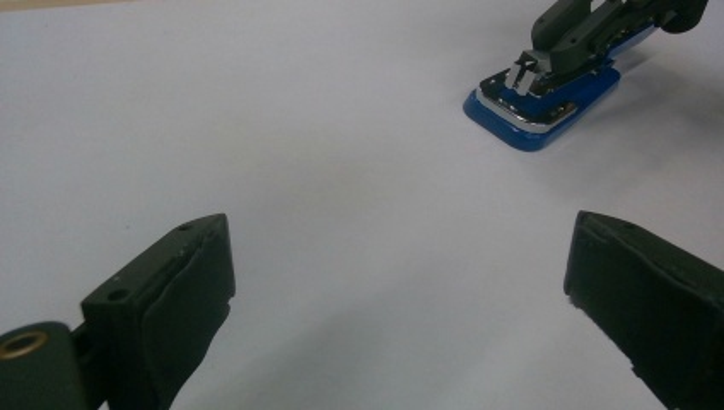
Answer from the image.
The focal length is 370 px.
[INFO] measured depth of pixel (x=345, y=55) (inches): 10.9
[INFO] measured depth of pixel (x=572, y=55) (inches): 8.0
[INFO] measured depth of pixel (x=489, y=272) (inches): 6.6
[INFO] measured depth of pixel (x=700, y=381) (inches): 2.4
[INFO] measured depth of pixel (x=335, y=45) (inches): 11.2
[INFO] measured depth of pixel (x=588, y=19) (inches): 8.1
